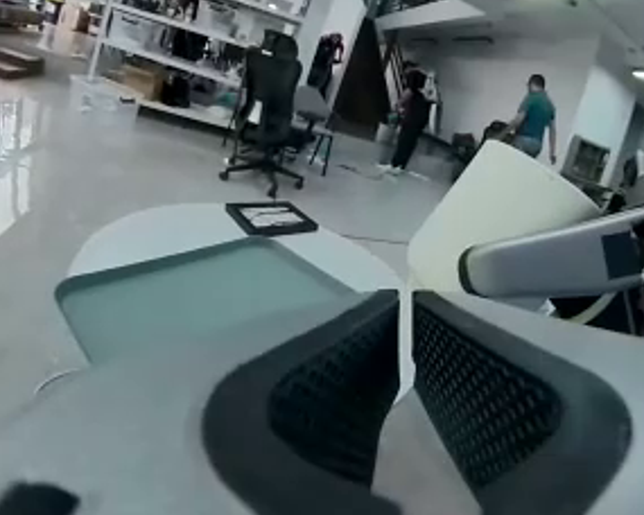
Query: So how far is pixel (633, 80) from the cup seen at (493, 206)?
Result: Around 6.08m.
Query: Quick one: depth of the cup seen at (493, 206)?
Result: Around 0.17m.
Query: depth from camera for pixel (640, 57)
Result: Around 2.93m.
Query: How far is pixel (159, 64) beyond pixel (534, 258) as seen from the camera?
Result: Around 3.09m.
